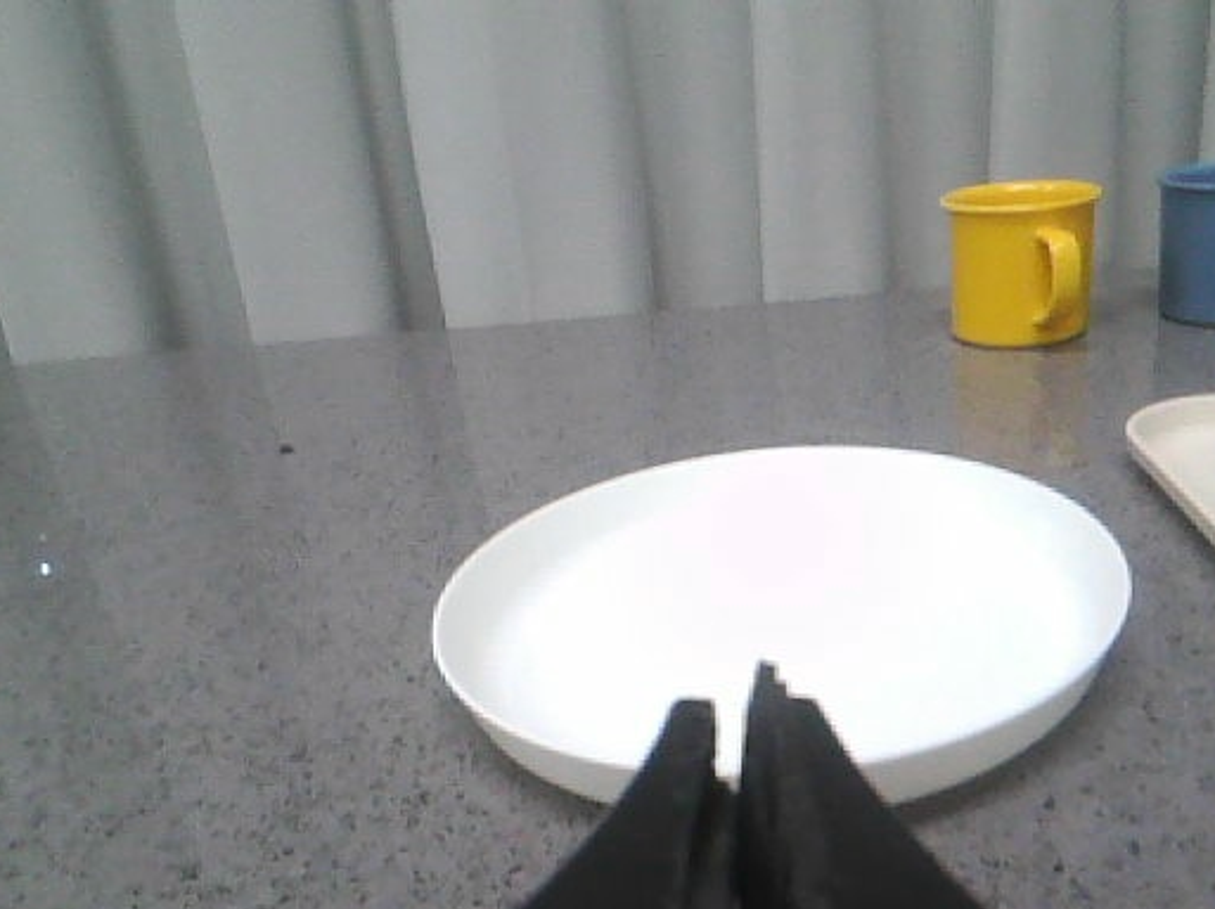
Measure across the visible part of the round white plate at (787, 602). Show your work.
Real span ≈ 17.1 cm
Edge pixels: (432, 624), (1123, 624)
Span in pixels = 1123 - 432 = 691 px
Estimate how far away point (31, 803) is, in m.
0.282
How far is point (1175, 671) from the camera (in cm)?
29.0
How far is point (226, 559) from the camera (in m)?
0.413
